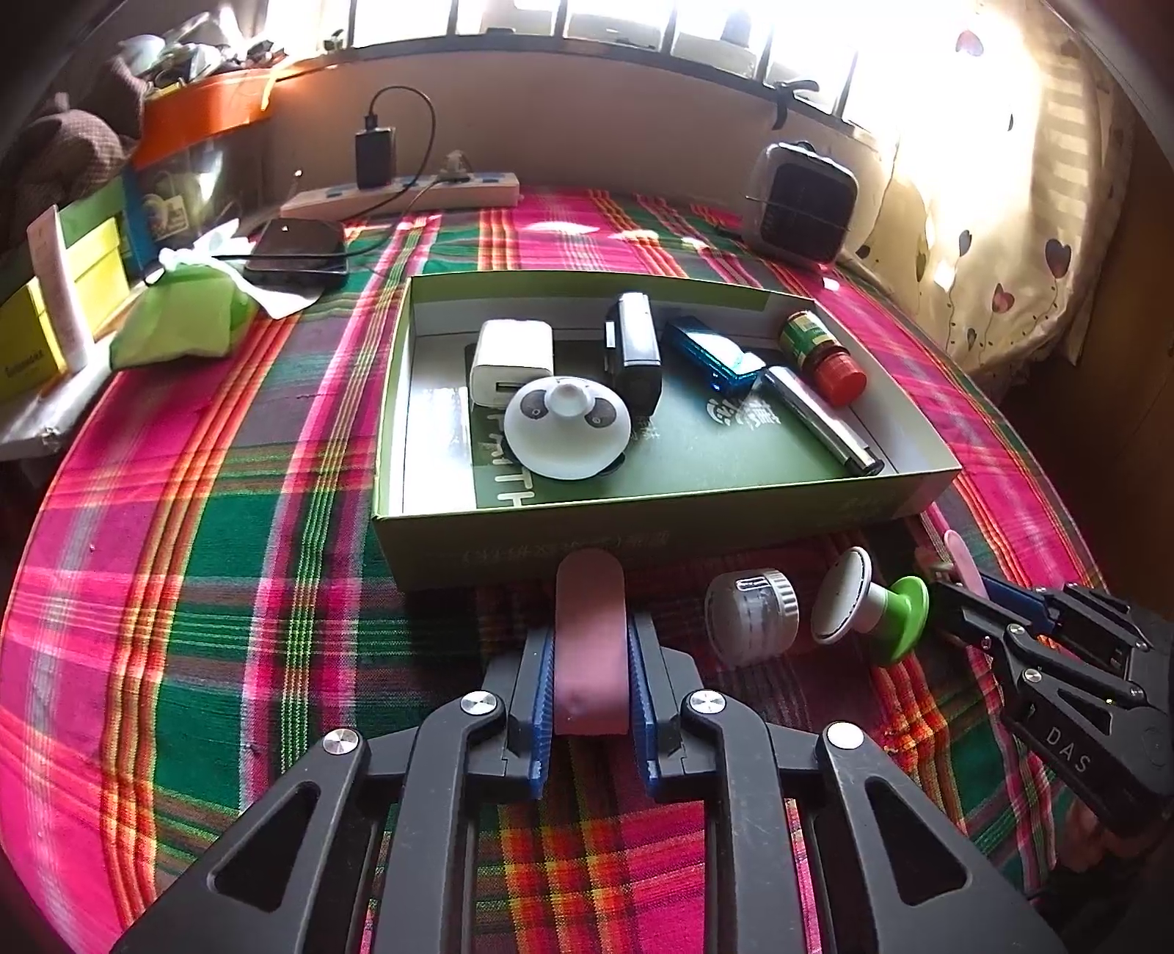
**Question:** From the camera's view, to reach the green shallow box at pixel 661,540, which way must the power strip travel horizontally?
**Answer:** right

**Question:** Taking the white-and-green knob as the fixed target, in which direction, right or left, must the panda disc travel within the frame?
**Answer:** right

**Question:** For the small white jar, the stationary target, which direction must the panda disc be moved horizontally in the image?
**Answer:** right

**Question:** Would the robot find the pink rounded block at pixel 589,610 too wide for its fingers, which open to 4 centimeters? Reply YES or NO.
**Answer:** NO

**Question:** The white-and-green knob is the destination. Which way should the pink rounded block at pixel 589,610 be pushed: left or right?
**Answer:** right

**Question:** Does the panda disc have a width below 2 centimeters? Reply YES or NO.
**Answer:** NO

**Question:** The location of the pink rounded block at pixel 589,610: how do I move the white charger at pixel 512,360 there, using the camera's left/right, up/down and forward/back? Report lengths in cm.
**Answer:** 3.0 to the right, 8.2 down, 5.9 back

